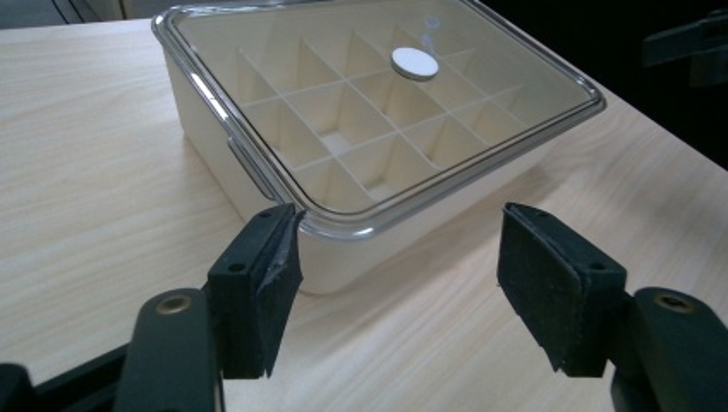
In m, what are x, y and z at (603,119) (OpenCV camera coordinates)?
(0.305, -0.109, 0.466)

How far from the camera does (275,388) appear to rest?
0.622 feet

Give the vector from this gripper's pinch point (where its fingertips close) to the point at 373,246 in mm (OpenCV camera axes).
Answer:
(-5, 15, 88)

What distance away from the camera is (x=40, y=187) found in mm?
224

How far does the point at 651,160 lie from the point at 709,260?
0.449 feet

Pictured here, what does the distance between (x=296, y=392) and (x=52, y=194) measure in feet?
0.616

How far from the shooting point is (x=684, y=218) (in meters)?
0.374

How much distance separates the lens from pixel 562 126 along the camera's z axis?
0.851 ft

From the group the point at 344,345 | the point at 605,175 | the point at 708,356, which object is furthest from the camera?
the point at 605,175

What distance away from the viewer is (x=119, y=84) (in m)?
0.292

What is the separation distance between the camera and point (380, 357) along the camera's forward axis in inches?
8.36

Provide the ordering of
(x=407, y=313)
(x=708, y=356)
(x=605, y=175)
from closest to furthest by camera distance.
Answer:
(x=708, y=356) < (x=407, y=313) < (x=605, y=175)

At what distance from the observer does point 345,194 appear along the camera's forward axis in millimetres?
234

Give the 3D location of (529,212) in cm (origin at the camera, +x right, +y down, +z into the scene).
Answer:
(4.1, 0.2, 9.2)

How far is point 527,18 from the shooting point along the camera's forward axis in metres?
0.651

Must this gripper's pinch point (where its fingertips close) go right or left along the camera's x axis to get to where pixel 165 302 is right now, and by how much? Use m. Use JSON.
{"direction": "left", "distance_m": 0.047}

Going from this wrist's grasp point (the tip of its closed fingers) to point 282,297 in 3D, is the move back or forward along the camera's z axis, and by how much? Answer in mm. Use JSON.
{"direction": "back", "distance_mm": 29}

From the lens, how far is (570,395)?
227 millimetres

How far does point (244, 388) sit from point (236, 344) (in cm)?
13.6

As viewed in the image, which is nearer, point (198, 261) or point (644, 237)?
point (198, 261)

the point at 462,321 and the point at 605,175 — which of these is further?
the point at 605,175

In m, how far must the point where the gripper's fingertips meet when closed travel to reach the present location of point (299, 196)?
0.063

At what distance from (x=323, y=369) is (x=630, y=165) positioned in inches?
16.03

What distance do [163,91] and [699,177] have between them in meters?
0.579

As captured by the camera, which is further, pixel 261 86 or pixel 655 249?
pixel 655 249

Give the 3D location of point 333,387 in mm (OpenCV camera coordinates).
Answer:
(-15, 97, 197)

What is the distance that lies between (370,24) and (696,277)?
0.370 meters
